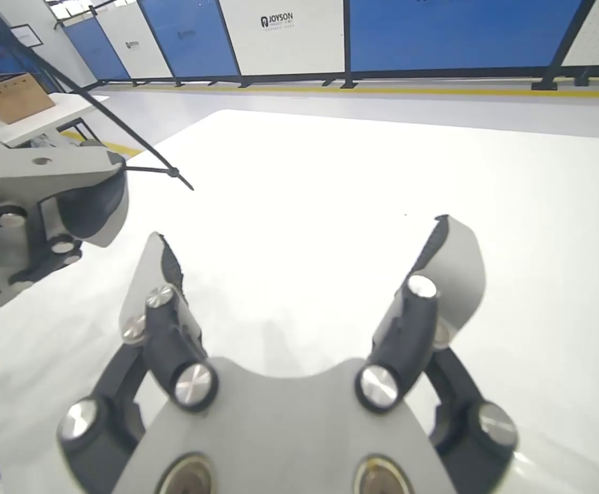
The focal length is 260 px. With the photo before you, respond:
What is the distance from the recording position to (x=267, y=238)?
0.286m

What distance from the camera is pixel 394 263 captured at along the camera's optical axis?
0.239 meters

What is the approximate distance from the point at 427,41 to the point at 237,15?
1.659 meters

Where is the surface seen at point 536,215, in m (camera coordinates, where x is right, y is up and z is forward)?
(0.237, 0.033, 0.242)

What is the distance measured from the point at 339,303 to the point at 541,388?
13.7cm

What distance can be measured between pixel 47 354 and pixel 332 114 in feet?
6.337

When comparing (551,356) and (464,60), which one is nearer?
(551,356)

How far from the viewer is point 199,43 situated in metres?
2.283

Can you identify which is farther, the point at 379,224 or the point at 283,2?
the point at 283,2

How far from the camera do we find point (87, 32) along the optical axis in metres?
2.766

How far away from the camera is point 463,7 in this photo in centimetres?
139.1

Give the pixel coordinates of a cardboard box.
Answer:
(8, 90)

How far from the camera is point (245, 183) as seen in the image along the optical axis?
14.19 inches

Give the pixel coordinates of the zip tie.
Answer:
(174, 172)

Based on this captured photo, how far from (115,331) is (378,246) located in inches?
10.85

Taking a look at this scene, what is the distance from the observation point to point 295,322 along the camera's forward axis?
21.8 centimetres

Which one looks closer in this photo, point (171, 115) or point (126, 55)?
point (171, 115)

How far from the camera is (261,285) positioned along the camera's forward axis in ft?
0.813

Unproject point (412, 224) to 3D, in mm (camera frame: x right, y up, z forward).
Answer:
(124, 26, 261)
